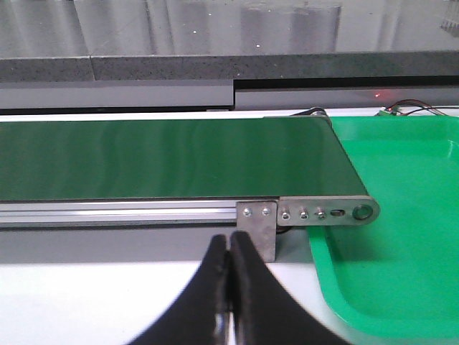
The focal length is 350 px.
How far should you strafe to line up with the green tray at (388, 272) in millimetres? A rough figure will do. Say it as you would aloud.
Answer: One hundred thirty-four millimetres right
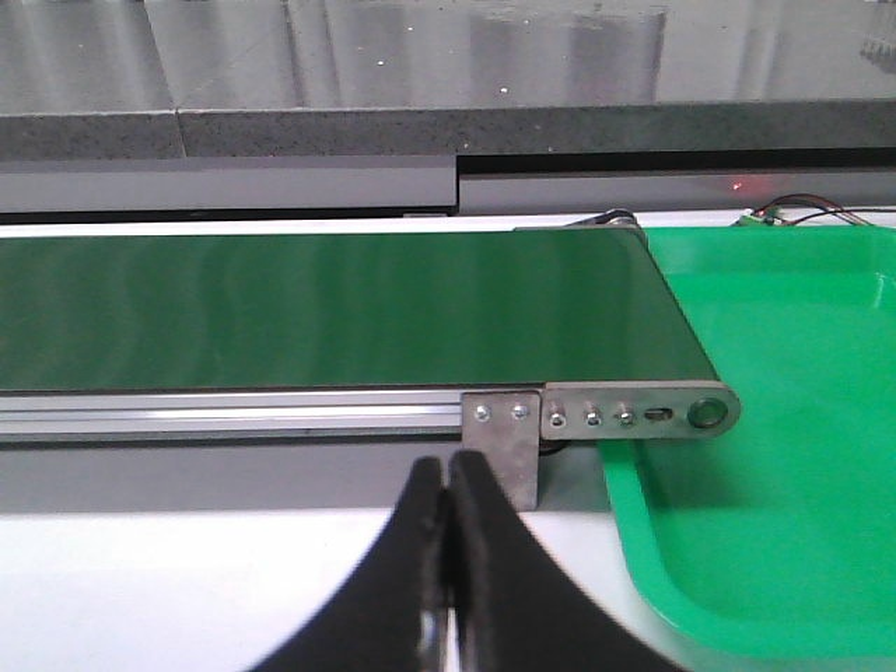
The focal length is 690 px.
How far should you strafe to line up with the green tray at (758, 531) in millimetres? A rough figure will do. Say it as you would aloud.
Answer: One hundred thirty-four millimetres right
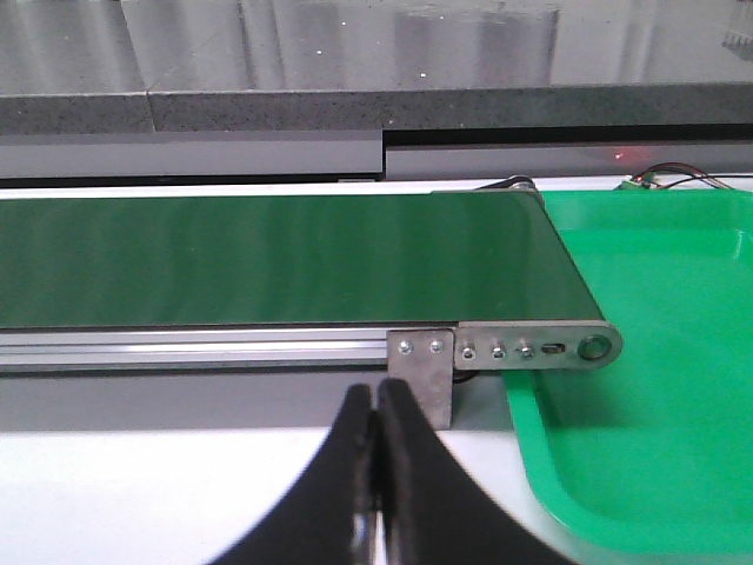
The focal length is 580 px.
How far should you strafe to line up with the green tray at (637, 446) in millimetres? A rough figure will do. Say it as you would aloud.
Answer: One hundred thirty-four millimetres right
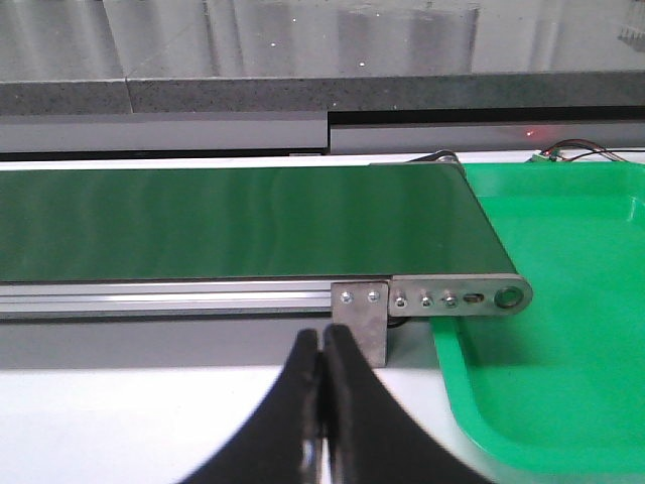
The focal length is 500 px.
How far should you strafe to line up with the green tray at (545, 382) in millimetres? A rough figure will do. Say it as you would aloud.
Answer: One hundred thirty-four millimetres right
